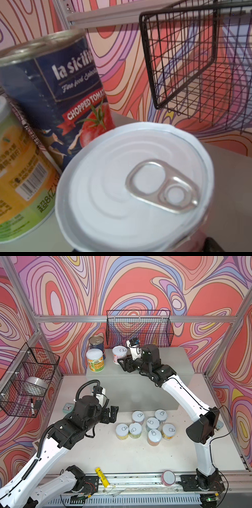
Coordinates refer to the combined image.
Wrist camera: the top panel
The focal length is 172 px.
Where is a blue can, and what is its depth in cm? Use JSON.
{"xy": [57, 94], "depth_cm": 12.4}
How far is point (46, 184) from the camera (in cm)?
14.7
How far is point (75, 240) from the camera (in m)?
0.06
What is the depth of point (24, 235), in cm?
14.2
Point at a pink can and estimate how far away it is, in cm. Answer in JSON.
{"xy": [134, 188], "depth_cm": 7.8}
